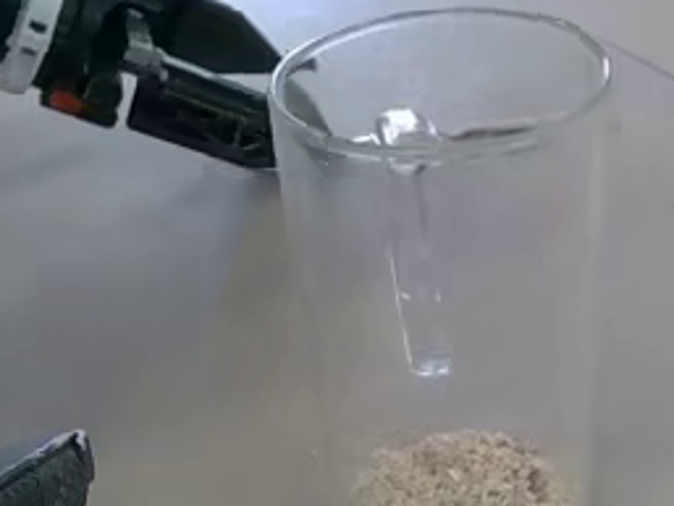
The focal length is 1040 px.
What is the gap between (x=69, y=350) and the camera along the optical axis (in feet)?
1.13

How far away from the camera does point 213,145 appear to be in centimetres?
39.5

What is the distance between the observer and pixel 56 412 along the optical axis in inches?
12.53

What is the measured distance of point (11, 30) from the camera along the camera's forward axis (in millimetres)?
364

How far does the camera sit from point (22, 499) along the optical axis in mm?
84

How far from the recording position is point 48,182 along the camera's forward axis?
1.476 feet

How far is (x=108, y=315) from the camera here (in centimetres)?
36.0

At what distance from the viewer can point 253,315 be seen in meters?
0.35

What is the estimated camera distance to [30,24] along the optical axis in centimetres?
35.4
